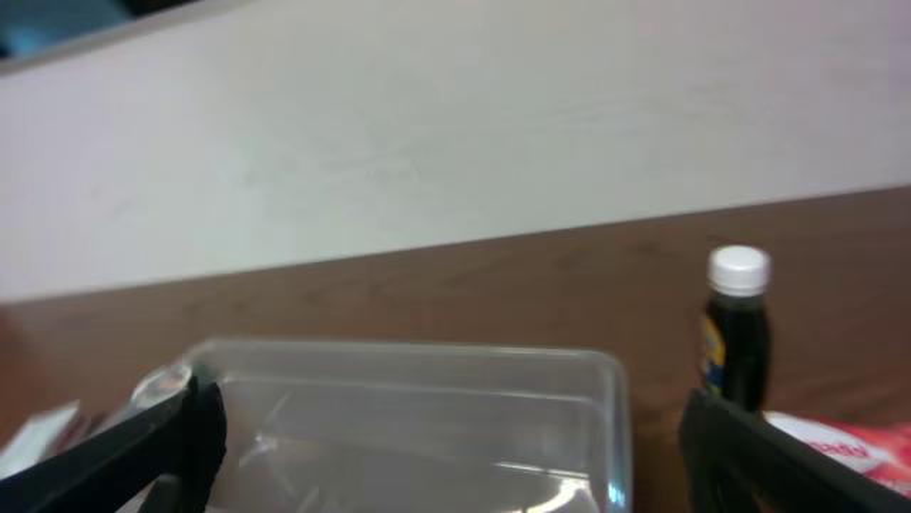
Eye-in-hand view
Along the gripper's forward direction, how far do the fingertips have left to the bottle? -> Around 0.173 m to go.
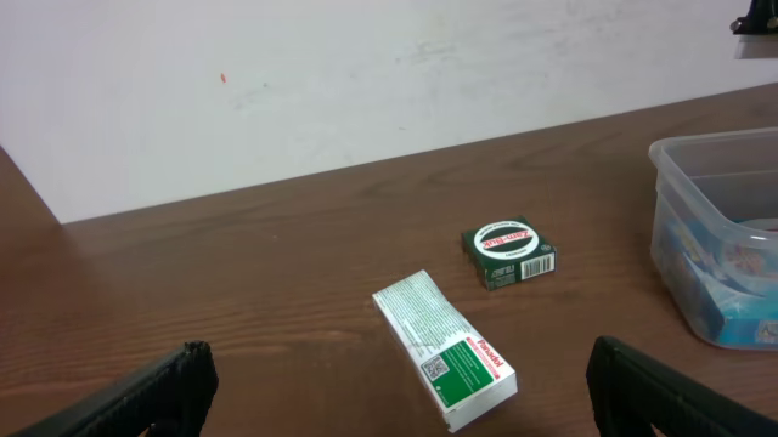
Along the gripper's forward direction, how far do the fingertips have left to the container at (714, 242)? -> Around 0.136 m to go.
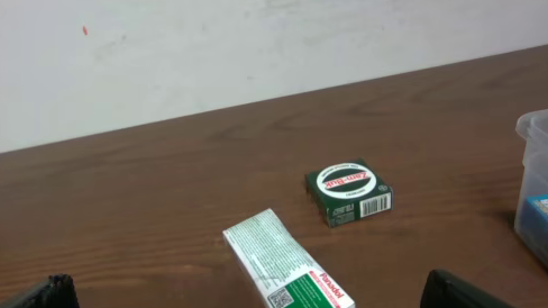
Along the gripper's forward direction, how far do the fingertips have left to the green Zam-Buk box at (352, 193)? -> Around 0.217 m to go.
